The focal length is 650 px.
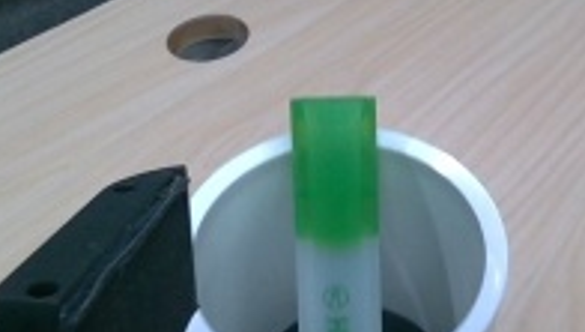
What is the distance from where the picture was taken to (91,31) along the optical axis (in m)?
0.42

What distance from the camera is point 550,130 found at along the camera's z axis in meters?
0.32

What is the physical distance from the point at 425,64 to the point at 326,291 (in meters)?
0.22

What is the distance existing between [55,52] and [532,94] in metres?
0.28

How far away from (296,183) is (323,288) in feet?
0.10

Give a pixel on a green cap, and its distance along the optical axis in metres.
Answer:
[335, 168], 0.178 metres

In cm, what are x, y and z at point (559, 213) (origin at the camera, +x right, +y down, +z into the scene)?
(12.1, 2.2, 28.1)

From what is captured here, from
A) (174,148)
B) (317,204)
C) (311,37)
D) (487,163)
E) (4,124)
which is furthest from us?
(311,37)

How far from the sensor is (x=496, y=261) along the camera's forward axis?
155 mm

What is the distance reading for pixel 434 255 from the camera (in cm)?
19.9

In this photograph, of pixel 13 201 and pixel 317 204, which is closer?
pixel 317 204

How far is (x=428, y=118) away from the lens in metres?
0.33

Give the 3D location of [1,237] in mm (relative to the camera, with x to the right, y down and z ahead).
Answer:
(-128, 32, 307)

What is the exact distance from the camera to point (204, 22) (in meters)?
0.42

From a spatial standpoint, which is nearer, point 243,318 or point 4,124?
point 243,318

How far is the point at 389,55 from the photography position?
0.38 meters

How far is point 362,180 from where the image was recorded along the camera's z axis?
179 millimetres
